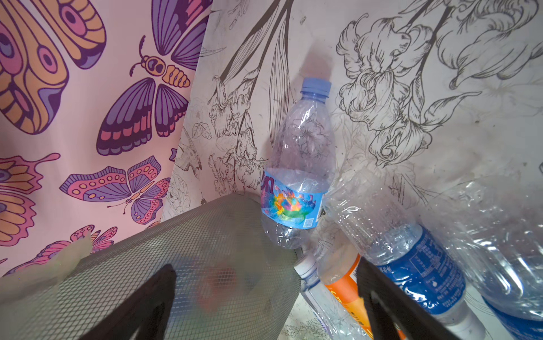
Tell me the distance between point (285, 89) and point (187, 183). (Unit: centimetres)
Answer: Going straight from point (285, 89) to point (187, 183) covers 33.8 cm.
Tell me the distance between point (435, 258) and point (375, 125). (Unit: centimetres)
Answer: Going straight from point (435, 258) to point (375, 125) covers 12.5 cm.
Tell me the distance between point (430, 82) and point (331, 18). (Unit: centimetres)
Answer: Going straight from point (430, 82) to point (331, 18) covers 11.5 cm.
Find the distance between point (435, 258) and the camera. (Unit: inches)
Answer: The estimated depth of point (435, 258) from the camera is 6.4 in.
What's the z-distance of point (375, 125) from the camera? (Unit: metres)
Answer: Along the camera's viewing axis, point (375, 125) is 0.206 m out.
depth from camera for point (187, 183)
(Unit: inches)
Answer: The estimated depth of point (187, 183) from the camera is 18.7 in.
